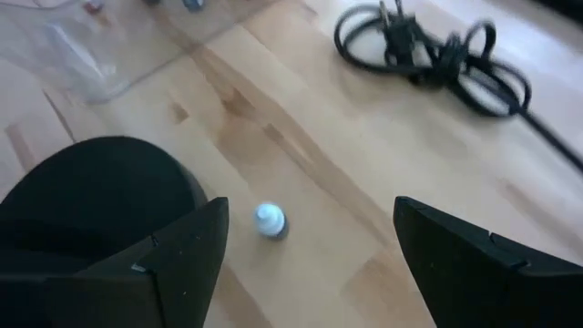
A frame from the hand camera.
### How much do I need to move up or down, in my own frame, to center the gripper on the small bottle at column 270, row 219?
Down: 0.030 m.

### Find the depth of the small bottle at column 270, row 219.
0.162 m.

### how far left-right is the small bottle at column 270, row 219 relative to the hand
Left: 0.022 m.

